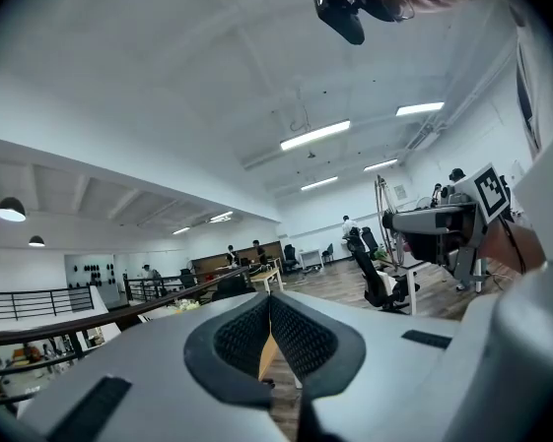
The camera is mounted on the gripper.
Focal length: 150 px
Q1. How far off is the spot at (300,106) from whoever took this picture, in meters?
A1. That's 2.595 m.

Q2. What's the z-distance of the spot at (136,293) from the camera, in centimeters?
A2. I'd say 391.5 cm.

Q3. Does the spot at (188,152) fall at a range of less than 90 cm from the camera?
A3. no

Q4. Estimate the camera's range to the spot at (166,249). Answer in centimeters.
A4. It's about 554.0 cm away.

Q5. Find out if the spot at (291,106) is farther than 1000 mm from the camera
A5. yes

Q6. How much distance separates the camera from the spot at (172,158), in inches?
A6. 62.3 in.

